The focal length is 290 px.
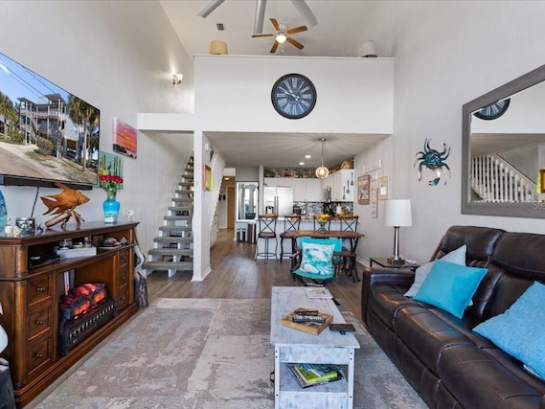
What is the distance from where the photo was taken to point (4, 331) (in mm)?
1674

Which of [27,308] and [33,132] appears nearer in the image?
[27,308]

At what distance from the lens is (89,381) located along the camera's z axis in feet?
6.70

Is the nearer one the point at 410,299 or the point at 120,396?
the point at 120,396

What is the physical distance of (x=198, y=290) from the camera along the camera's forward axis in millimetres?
4185

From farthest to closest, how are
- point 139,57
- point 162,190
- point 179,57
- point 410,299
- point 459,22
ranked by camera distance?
point 179,57
point 162,190
point 139,57
point 459,22
point 410,299

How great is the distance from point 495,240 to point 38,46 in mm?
4249

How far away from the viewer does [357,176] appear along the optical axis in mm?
6966

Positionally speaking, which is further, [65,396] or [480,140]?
[480,140]

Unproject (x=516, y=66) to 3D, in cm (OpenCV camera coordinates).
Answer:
(199, -113, 235)

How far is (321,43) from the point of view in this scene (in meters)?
6.81

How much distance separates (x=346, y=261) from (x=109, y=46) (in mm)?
5019

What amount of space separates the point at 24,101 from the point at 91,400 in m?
2.31

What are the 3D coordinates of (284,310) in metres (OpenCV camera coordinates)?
(0.10, 0.82, 2.23)

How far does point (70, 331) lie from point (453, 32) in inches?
185

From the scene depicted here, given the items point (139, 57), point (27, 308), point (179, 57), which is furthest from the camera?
point (179, 57)

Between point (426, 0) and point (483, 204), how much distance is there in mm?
2899

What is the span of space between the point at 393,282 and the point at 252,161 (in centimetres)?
637

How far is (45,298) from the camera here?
6.76ft

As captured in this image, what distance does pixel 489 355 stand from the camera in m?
1.51

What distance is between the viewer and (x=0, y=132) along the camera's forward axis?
210 cm

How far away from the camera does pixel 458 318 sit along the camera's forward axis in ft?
6.75

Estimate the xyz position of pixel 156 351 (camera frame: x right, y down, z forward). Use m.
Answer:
(-0.99, 1.25, 2.47)
